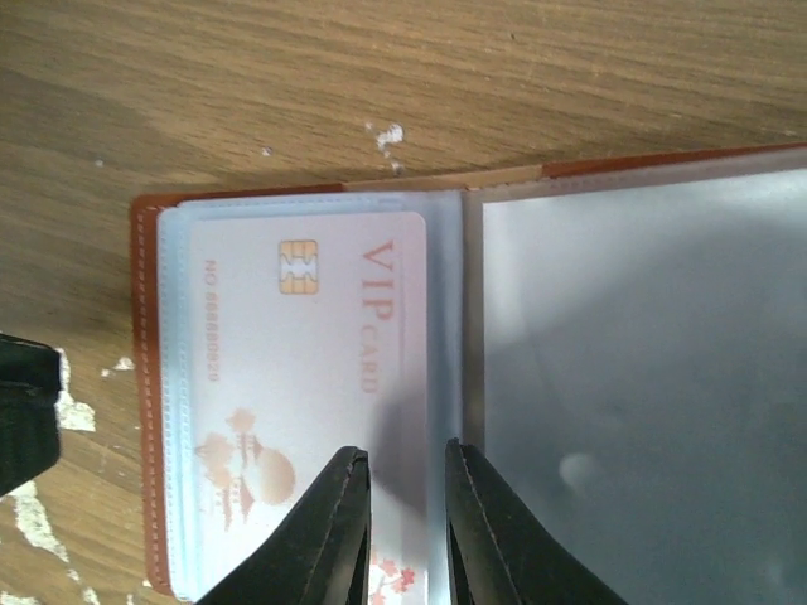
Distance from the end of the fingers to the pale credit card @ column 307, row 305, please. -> 40mm
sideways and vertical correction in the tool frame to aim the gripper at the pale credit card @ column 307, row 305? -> left by 21mm, up by 26mm
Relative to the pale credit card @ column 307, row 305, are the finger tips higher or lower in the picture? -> lower
